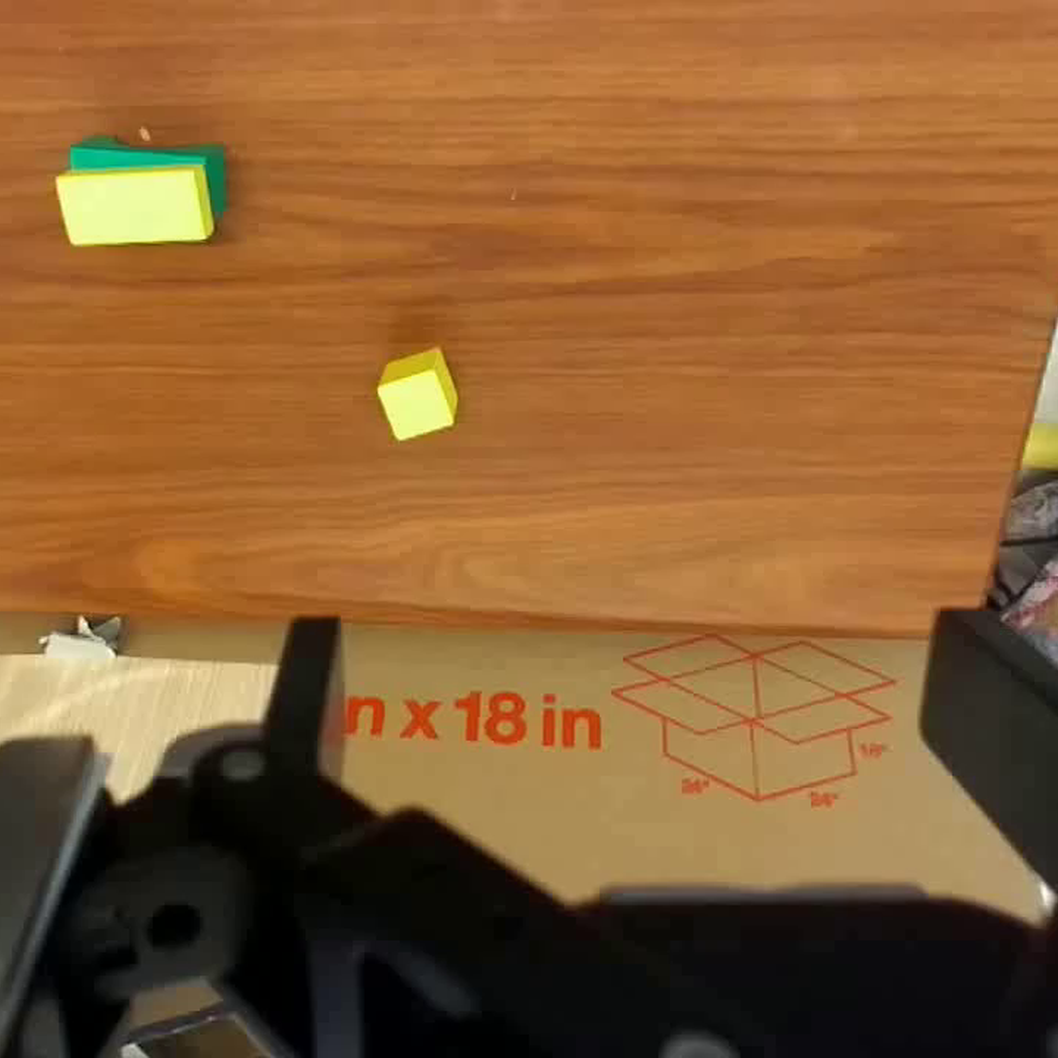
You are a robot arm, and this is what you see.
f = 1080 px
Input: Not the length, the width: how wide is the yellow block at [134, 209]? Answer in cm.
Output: 2.9
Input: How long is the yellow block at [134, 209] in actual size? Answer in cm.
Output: 6.3
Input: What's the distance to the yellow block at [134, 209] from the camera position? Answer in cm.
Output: 45.1
